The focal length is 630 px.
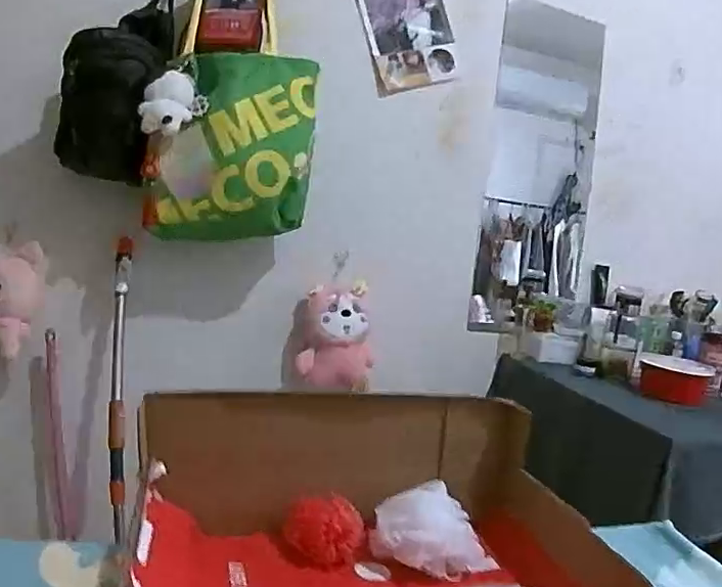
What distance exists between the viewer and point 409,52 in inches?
56.24

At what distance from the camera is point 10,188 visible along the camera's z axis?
49.75 inches

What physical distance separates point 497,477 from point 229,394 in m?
0.281

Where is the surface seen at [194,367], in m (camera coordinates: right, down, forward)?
(-0.380, 0.158, 1.392)

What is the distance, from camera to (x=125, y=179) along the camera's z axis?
122.1 centimetres

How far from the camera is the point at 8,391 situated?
1.295 metres

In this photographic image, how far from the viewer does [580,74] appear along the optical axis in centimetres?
153.0

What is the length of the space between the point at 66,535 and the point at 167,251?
0.713 metres

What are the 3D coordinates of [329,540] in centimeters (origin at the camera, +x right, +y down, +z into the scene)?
(-2.9, 20.5, 49.7)

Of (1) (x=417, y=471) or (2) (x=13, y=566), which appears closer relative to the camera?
(2) (x=13, y=566)

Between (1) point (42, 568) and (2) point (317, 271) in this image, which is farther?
(2) point (317, 271)

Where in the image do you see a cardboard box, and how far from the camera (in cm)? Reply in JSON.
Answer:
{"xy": [582, 527], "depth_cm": 45.9}

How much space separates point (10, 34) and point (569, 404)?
59.59 inches

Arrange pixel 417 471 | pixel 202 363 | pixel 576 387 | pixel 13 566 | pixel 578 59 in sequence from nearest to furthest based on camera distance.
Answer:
pixel 13 566 → pixel 417 471 → pixel 576 387 → pixel 202 363 → pixel 578 59

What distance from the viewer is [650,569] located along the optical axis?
1.734ft

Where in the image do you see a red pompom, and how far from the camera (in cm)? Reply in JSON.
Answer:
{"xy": [323, 527], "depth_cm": 50.0}

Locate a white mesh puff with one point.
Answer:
(429, 527)

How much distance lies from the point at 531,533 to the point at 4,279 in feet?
3.837

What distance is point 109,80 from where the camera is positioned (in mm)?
1082

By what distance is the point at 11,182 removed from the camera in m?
1.263
